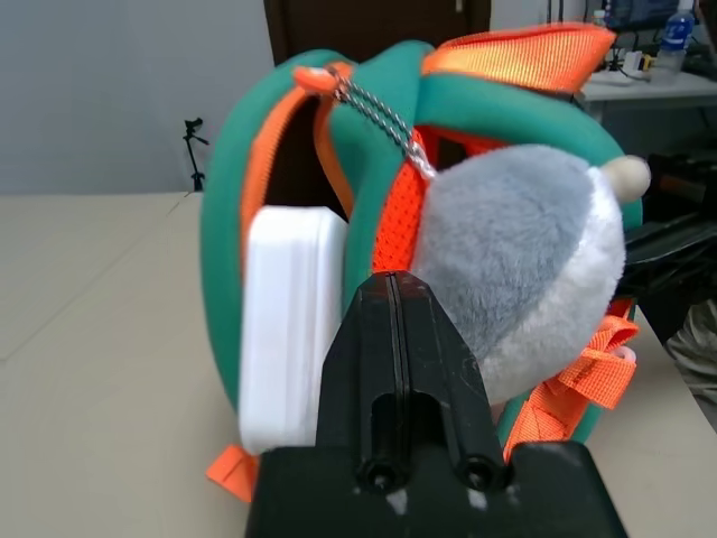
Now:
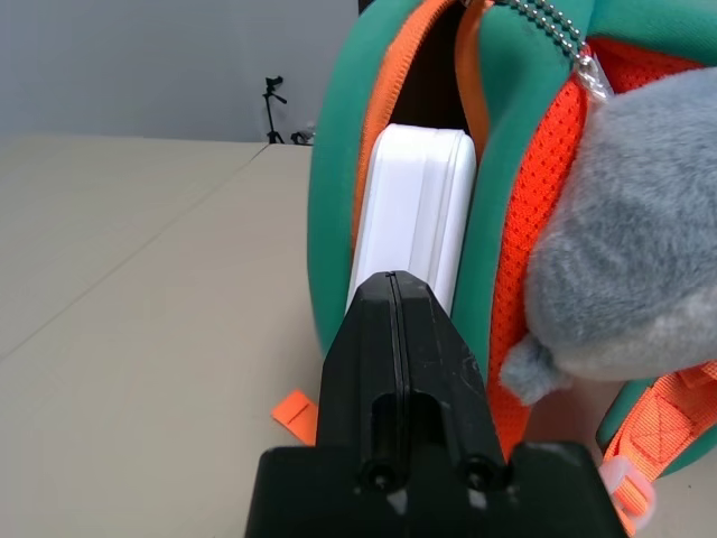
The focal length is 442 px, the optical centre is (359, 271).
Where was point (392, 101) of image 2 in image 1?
[263, 187]
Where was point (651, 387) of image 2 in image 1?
[527, 400]
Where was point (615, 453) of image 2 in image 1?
hidden
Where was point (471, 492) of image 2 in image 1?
on the gripper
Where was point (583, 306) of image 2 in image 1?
hidden
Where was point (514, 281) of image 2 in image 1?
hidden
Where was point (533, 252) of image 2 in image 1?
hidden
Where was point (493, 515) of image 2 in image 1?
on the gripper
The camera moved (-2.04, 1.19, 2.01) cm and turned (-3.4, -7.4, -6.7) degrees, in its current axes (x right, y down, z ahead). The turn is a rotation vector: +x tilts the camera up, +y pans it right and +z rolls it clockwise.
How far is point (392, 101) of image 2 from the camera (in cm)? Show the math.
Same point in image 1: (263, 187)
Lens distortion: small
With the camera's turn undone = (263, 187) rotated by (3.4, 7.4, 6.7) degrees = (332, 154)
Shift in x = 332 - 392 = -60 px
Pixels from centre = 332 - 359 = -27 px
Depth = (focal length * move right - pixels from centre * move ahead) / shift = (442 * (-2.04) - (-27) * 2.01) / (-60) = (-901.68 - (-54.27)) / (-60) = -847.41 / (-60) = 14.1 cm
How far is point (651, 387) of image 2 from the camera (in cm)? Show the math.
Same point in image 1: (527, 400)
Lens distortion: small
With the camera's turn undone = (527, 400) rotated by (3.4, 7.4, 6.7) degrees = (577, 401)
Shift in x = 577 - 651 = -74 px
Pixels from centre = 577 - 359 = 218 px
Depth = (focal length * move right - pixels from centre * move ahead) / shift = (442 * (-2.04) - 218 * 2.01) / (-74) = (-901.68 - 438.18) / (-74) = -1339.86 / (-74) = 18.1 cm
